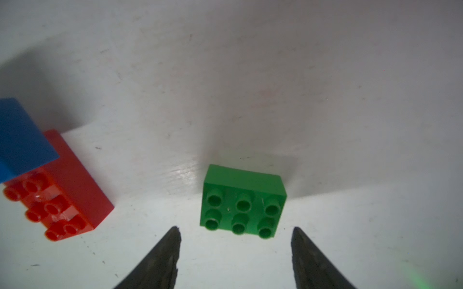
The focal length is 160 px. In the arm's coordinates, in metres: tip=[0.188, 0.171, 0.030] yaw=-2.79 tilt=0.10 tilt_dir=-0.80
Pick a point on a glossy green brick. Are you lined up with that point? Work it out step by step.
Glossy green brick: pixel (243, 200)
Where the gripper would land: (233, 231)
Offset right in the image ≈ 0.005 m
Offset up in the image ≈ 0.022 m
Image right, in the arm's axes = (cos(yaw), sin(yaw)) = (cos(-2.79), sin(-2.79)) = (-0.939, -0.344)
Image up, in the arm's axes = (-sin(yaw), cos(yaw)) = (0.344, -0.939)
Move = offset right * image right + offset up * image up = 0.005 * (-0.939, -0.344) + 0.022 * (0.344, -0.939) = (0.003, -0.022) m
Goal = tip + move = (0.188, 0.171) + (0.003, -0.022) = (0.191, 0.149) m
Length of the move = sqrt(0.003^2 + (-0.022)^2) = 0.022 m
Lined up (within 0.02 m)? 0.022 >= 0.02, so no
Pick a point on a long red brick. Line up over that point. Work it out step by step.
Long red brick: pixel (75, 185)
Where the gripper would land: (233, 231)
Offset right in the image ≈ -0.103 m
Offset up in the image ≈ 0.020 m
Image right, in the arm's axes = (cos(yaw), sin(yaw)) = (cos(-2.79), sin(-2.79)) = (-0.939, -0.344)
Image up, in the arm's axes = (-sin(yaw), cos(yaw)) = (0.344, -0.939)
Move = offset right * image right + offset up * image up = -0.103 * (-0.939, -0.344) + 0.020 * (0.344, -0.939) = (0.104, 0.017) m
Goal = tip + move = (0.188, 0.171) + (0.104, 0.017) = (0.292, 0.188) m
Length of the move = sqrt(0.104^2 + 0.017^2) = 0.105 m
Already lined up (within 0.02 m)? 0.105 >= 0.02, so no
